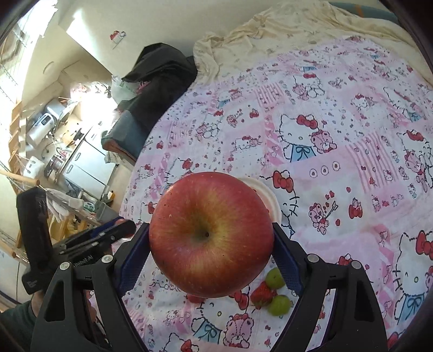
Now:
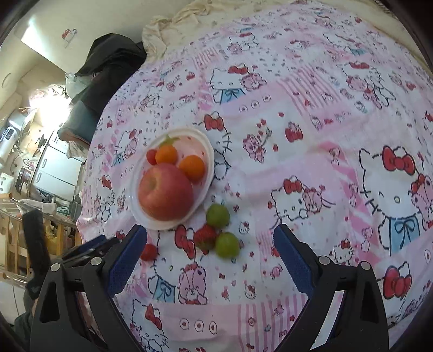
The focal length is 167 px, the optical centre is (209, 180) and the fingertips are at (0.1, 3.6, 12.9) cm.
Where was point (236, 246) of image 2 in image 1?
[288, 307]
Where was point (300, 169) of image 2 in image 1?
[354, 245]
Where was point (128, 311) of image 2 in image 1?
[162, 340]
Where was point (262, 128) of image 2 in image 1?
[330, 200]
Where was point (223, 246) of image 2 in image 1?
[278, 307]
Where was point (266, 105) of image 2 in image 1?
[335, 175]
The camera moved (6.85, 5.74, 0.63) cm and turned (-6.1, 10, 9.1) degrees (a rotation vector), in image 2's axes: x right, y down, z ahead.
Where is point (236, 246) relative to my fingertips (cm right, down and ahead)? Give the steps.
Match in image 1: (288, 307)
Lens distortion: too large to triangulate
Depth ≈ 18.3 cm
Right of the camera ≈ 3.2 cm
Down from the camera ≈ 7.8 cm
Offset = (right, down, depth) − fingertips = (3.2, 7.8, 18.3) − (0.1, 3.6, 12.9) = (3.1, 4.2, 5.4) cm
Would the fingertips close on that exact spot? no
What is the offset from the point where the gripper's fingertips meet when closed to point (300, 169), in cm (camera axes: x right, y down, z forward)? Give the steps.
Match in image 1: (354, 245)
Lens distortion: too large to triangulate
Depth ≈ 18.3 cm
Right of the camera ≈ 11.2 cm
Down from the camera ≈ -1.3 cm
Offset = (right, down, depth) − fingertips = (11.2, -1.3, 18.3) − (0.1, 3.6, 12.9) = (11.1, -4.9, 5.4) cm
Would the fingertips close on that exact spot? no
